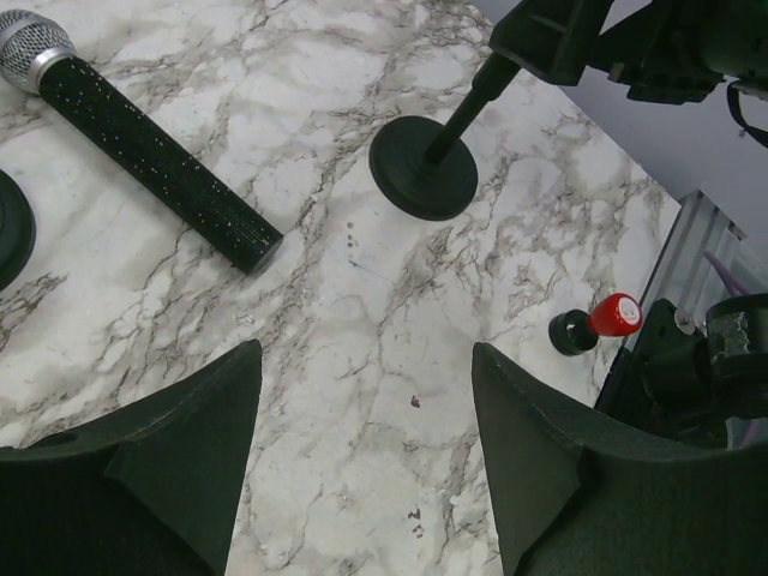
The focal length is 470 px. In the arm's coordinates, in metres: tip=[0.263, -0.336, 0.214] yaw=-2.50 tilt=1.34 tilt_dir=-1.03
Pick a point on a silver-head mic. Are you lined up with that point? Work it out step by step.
Silver-head mic: at (33, 42)
Spot straight below the gripper: (266, 438)
Error right in the image ≈ -0.183 m
Error up in the image ≈ 0.229 m
Image right, in the arm's axes = (cos(yaw), sin(yaw)) = (cos(-2.50), sin(-2.50)) = (-0.801, -0.598)
Image up, in the arm's axes = (-sin(yaw), cos(yaw)) = (0.598, -0.801)
Move = error right · image right + error up · image up = -0.183 · (-0.801, -0.598) + 0.229 · (0.598, -0.801) = (0.284, -0.074) m
Target = tip + move = (0.263, -0.336) + (0.284, -0.074) = (0.547, -0.410) m
Distance to move = √(0.284² + (-0.074)²) = 0.293 m
Lined up (within 0.02 m)? 0.293 ≥ 0.02, so no
